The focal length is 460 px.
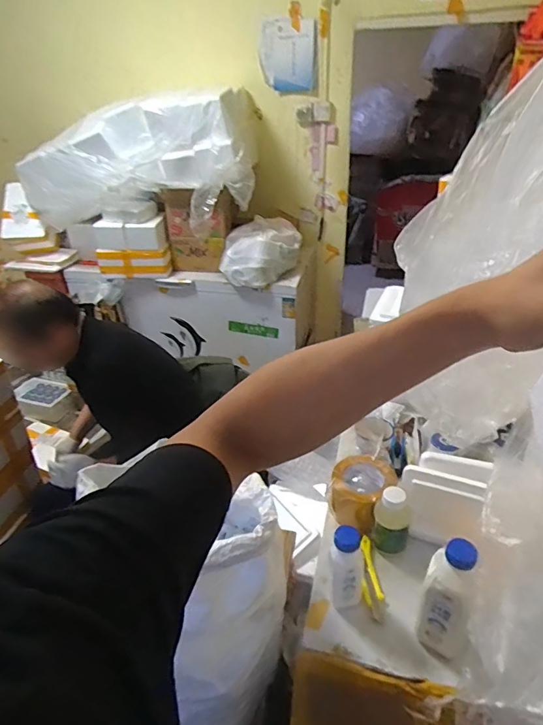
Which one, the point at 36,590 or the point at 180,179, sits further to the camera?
the point at 180,179

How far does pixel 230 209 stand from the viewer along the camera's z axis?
83.70 inches

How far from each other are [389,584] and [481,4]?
238.8 centimetres

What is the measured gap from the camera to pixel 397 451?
1.051m

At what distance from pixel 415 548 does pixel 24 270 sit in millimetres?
2430

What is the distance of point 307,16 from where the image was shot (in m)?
2.133

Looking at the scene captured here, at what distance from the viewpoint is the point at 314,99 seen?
89.23 inches

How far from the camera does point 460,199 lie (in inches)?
18.35

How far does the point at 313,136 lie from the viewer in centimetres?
239.6

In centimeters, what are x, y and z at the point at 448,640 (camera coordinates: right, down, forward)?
(25.8, 40.4, 67.5)

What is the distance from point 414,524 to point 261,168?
2.280 m

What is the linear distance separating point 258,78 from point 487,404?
2277 millimetres

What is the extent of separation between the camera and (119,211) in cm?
214.7

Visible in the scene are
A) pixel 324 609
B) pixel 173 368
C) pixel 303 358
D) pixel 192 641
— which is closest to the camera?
pixel 303 358

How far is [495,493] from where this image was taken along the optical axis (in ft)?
2.062

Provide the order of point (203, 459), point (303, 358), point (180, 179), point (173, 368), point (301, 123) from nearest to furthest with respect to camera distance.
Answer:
point (203, 459) < point (303, 358) < point (173, 368) < point (180, 179) < point (301, 123)

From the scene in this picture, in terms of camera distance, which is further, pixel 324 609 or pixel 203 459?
pixel 324 609

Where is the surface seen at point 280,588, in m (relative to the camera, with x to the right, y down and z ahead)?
(0.013, 0.322, 0.662)

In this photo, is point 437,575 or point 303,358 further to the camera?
point 437,575

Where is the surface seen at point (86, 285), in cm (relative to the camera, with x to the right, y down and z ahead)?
(-91.8, -38.0, 230.0)

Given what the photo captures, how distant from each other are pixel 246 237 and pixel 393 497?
1.635m

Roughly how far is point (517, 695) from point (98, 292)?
217.3cm

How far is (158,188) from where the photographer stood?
209.1cm
